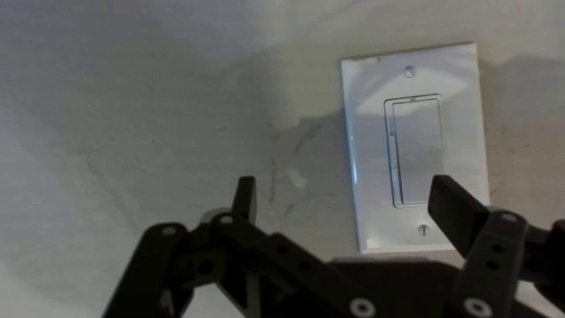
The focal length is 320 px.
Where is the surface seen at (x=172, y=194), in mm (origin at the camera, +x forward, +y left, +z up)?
(221, 76, -24)

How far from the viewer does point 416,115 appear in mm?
192

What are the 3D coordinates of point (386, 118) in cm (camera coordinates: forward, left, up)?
(19.5, -6.1, 2.5)

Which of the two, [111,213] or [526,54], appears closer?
[526,54]

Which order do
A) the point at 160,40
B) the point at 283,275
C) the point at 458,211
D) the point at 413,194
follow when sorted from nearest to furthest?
the point at 283,275 < the point at 458,211 < the point at 413,194 < the point at 160,40

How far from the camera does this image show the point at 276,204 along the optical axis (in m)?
0.21

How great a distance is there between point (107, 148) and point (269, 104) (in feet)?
0.38

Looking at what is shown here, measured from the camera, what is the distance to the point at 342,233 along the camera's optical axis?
207mm

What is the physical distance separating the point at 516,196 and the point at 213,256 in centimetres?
18.3

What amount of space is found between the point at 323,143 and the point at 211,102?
79 mm

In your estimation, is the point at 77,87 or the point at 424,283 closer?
the point at 424,283

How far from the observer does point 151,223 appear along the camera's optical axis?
0.22 m

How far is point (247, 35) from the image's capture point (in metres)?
0.21

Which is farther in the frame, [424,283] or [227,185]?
[227,185]

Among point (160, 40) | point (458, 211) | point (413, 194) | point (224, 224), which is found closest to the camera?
point (224, 224)

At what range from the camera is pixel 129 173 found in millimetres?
224

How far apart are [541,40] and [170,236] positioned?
0.756 feet

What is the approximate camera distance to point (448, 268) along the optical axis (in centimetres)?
9.6

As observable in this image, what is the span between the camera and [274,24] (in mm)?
207

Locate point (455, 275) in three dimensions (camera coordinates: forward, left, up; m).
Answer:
(0.091, -0.048, -0.033)

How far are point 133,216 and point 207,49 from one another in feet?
0.41

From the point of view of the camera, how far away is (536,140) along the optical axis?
19.3 cm

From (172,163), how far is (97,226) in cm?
7.2
